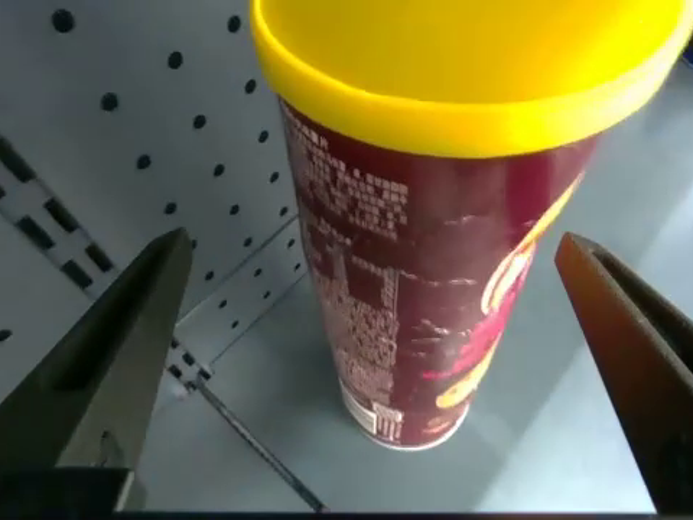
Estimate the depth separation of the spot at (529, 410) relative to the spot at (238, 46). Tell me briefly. It's 5.8 centimeters deeper.
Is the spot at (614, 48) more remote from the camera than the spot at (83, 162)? No
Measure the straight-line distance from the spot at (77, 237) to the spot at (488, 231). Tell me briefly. Estimated: 14.6 centimeters.
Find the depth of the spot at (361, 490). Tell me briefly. About 22.5 centimeters.
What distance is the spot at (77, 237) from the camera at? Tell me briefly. It's roughly 17.1 centimeters from the lens.
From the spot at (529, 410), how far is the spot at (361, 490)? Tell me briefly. Estimated: 9.2 centimeters.
